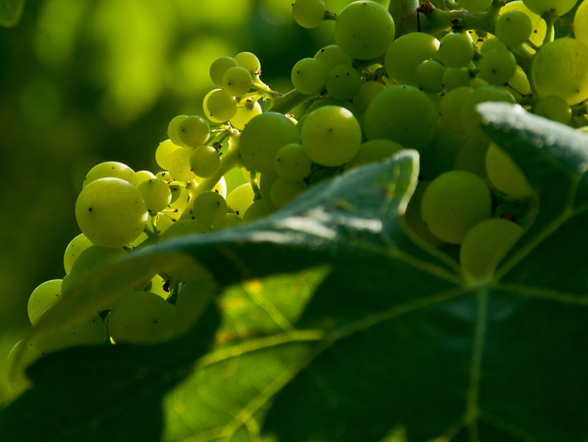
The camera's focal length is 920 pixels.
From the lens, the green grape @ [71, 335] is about 174mm away.
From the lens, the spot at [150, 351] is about 132mm away.
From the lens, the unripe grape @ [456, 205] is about 145mm away.
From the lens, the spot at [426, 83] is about 166mm away.
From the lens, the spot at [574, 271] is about 123mm away.
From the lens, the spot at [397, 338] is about 125mm away.
